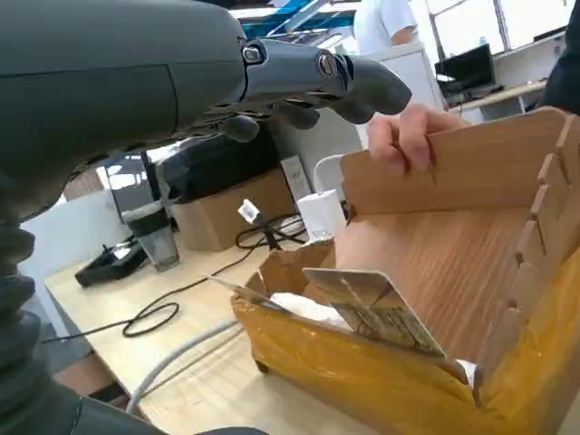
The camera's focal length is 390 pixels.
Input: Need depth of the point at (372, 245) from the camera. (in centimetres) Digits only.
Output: 33.4
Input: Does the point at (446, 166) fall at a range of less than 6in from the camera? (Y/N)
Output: N
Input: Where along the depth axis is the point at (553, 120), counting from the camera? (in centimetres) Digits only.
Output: 22.0
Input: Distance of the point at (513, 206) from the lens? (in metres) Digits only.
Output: 0.261
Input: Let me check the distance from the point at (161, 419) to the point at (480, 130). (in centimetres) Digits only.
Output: 32.8
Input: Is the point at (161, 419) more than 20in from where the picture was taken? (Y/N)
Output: N
